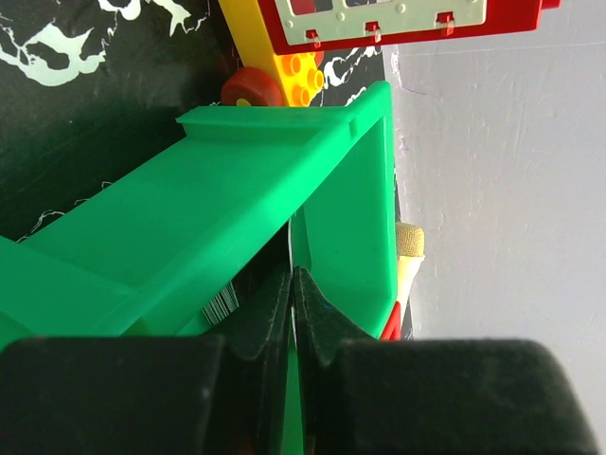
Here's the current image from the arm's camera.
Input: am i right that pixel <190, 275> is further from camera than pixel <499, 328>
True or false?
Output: False.
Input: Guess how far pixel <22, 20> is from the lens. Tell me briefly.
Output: 10.3 cm or so.
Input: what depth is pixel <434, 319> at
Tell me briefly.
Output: Somewhere near 64.4 cm.
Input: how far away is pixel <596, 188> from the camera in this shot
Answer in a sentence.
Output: It's roughly 35.2 cm from the lens.
